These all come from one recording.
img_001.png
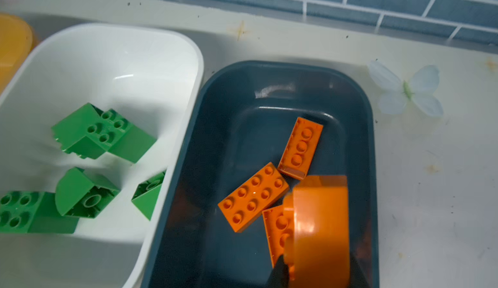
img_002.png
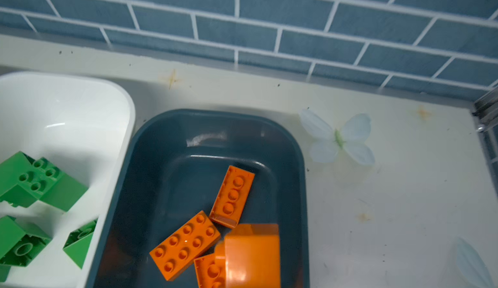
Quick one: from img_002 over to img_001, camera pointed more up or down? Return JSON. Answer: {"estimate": "down"}
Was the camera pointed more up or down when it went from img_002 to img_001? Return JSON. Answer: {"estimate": "down"}
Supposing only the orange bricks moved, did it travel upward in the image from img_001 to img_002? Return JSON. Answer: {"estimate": "no"}
